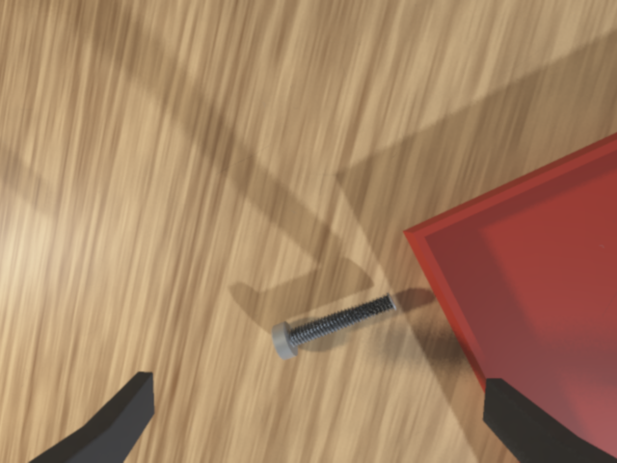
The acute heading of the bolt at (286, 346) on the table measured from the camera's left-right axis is 24°.
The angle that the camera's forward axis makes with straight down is 6°.
